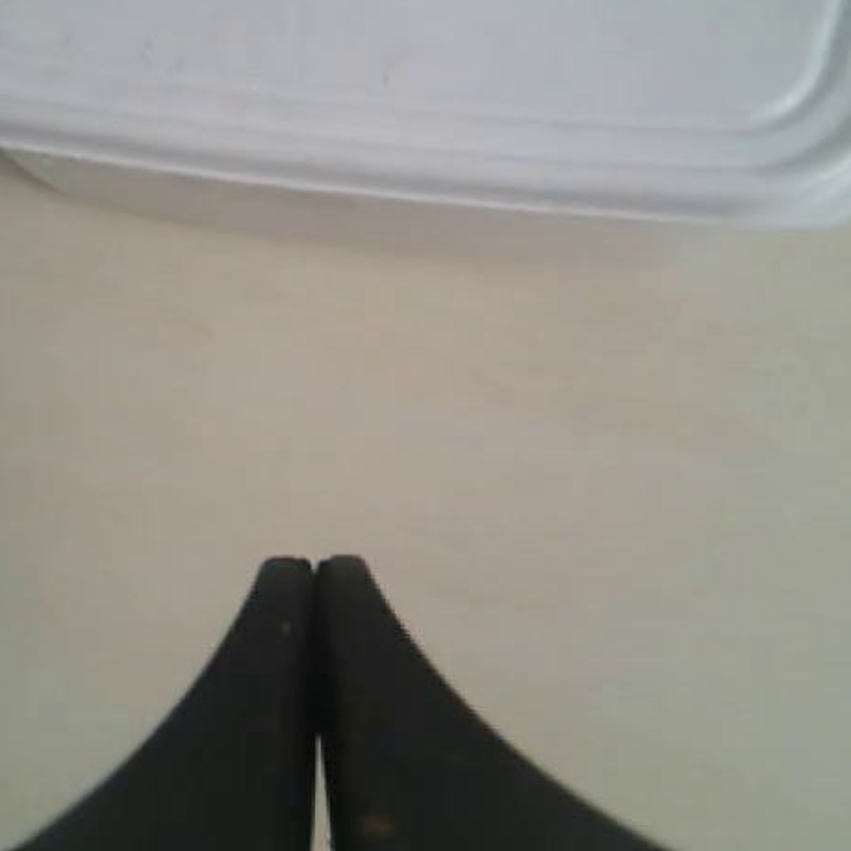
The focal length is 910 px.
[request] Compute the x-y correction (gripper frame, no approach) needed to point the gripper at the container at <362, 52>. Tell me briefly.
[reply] It's 9 millimetres to the right and 70 millimetres up.
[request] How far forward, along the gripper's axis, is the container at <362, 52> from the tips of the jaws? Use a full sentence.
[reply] The approach depth from the fingertips to the container at <362, 52> is about 59 millimetres.
